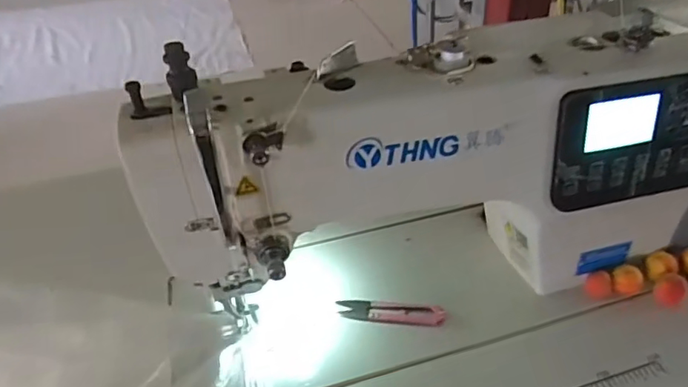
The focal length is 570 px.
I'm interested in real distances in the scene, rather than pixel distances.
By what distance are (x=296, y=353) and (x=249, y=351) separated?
1.61 inches

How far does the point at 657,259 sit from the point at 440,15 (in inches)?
60.94

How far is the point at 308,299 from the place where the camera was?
0.546m

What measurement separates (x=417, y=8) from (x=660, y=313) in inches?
66.86

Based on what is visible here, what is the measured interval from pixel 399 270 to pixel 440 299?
5.3cm

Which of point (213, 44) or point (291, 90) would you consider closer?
point (291, 90)

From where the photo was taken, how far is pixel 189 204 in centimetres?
39.4

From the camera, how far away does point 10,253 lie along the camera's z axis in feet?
6.168

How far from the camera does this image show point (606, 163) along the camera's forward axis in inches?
17.00

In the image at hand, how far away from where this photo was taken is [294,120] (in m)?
0.377

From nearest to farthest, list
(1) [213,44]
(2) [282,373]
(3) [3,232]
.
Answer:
1. (2) [282,373]
2. (3) [3,232]
3. (1) [213,44]

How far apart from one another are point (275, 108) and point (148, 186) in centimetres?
9.6

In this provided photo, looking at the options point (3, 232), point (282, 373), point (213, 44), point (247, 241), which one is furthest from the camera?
point (213, 44)

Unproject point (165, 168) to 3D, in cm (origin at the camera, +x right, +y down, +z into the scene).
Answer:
(-11.4, -1.6, 37.9)

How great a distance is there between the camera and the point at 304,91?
15.72 inches

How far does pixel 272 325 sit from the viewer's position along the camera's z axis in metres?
0.522

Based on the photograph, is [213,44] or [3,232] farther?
[213,44]

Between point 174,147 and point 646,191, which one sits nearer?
point 174,147

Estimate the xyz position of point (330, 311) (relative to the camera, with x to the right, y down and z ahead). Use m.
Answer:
(-0.012, 0.110, 0.533)

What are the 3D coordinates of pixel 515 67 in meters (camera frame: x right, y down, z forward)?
(0.128, -0.094, 0.414)

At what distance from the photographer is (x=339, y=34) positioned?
258.0cm

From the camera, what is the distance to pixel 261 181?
1.280ft

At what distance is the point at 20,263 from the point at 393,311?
5.724 feet
